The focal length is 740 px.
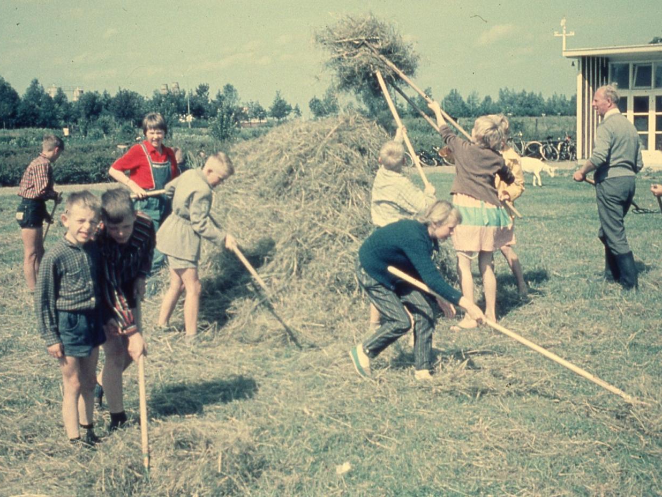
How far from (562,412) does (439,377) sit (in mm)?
871

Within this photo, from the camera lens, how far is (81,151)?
29628mm

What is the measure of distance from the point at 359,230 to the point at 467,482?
3.39 m

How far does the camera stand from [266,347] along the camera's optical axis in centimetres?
626

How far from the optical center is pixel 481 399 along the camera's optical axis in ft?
16.3

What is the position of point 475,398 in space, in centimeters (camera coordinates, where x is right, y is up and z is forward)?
(98, -101, 497)

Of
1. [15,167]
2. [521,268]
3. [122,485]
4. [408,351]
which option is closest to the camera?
[122,485]

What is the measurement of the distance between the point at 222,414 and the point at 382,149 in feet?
8.54

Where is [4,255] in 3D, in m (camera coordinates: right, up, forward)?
(-4.93, -0.11, 11.12)

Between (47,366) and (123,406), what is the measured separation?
4.63 feet

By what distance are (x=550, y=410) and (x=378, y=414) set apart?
1110 millimetres

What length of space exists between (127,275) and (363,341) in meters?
1.80

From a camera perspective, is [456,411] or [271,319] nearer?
[456,411]

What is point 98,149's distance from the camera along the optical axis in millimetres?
30817

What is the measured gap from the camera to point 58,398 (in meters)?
5.15

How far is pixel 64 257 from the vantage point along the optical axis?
399 centimetres

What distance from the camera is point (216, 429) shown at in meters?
4.27

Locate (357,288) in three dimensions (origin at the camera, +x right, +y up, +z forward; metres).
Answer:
(0.24, -0.36, 6.68)

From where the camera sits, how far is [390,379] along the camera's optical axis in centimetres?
528

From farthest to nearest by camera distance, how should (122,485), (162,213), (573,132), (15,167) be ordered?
(573,132)
(15,167)
(162,213)
(122,485)

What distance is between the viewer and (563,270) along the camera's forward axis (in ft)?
29.1

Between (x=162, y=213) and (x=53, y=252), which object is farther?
(x=162, y=213)

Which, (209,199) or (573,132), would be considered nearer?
(209,199)
